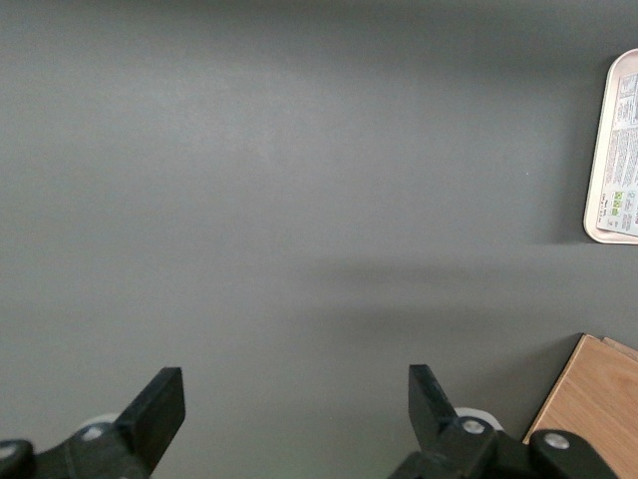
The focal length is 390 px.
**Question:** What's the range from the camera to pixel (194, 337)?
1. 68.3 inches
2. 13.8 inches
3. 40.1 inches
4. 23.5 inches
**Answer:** 4

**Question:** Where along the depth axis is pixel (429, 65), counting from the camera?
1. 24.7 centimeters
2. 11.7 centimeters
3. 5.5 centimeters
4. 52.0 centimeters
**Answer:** 4

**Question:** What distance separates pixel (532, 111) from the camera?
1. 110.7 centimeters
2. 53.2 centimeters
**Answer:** 2

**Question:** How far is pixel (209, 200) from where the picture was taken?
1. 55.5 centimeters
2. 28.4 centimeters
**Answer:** 1

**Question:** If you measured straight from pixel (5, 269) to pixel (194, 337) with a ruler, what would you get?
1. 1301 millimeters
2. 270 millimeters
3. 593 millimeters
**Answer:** 2

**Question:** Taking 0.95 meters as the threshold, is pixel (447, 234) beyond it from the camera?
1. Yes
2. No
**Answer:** 2

